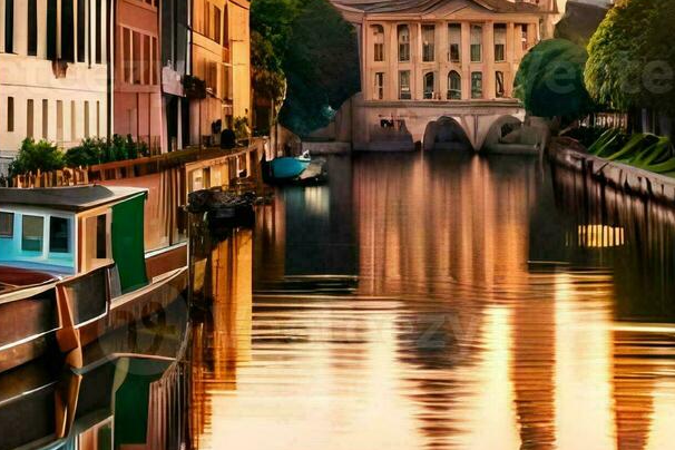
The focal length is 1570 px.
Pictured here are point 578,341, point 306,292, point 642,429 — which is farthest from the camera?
point 306,292

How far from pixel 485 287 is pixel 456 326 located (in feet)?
21.2

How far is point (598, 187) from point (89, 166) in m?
43.4

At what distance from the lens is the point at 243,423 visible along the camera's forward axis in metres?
18.4

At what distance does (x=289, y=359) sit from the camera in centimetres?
2347

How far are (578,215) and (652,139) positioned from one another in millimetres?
23903

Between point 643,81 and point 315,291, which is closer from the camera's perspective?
point 315,291

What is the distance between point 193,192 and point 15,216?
28.2 metres

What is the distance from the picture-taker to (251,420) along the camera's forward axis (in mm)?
18633

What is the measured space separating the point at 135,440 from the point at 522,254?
84.1 ft

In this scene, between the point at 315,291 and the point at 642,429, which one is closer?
the point at 642,429

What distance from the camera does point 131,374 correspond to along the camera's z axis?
2158 cm

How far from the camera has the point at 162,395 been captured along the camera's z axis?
20104 millimetres

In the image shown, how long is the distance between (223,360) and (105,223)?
282 centimetres

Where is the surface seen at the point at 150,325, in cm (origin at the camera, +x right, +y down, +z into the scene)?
(-307, 166, 2583)

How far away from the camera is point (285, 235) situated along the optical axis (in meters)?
47.3

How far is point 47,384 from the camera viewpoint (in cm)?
1995

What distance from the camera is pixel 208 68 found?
72419mm

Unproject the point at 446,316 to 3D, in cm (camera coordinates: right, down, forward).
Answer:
(195, 165, 2885)

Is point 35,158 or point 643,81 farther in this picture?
point 643,81

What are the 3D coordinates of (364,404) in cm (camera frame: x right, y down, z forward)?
(32, 219, 1950)

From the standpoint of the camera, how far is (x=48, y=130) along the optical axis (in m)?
41.3

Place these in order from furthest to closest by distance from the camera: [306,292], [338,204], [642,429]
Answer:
[338,204] → [306,292] → [642,429]
